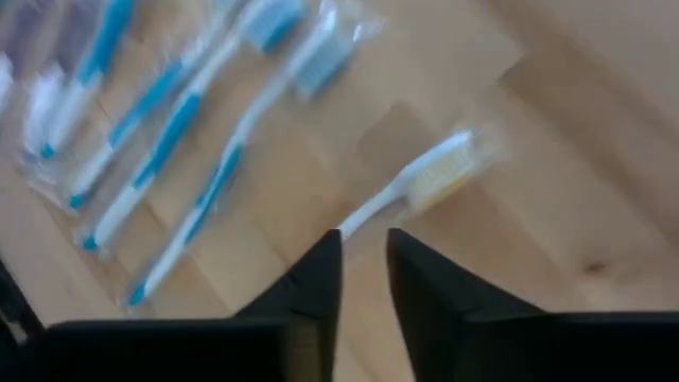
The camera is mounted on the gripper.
1. To slide the brush at pixel (83, 88) toward the blue toothbrush at pixel (321, 54), which way should I push it, left or right, from the camera's view?
right
2. In standard pixel coordinates, does the brush at pixel (83, 88) have a larger x-coordinate than the blue toothbrush at pixel (321, 54)?
no
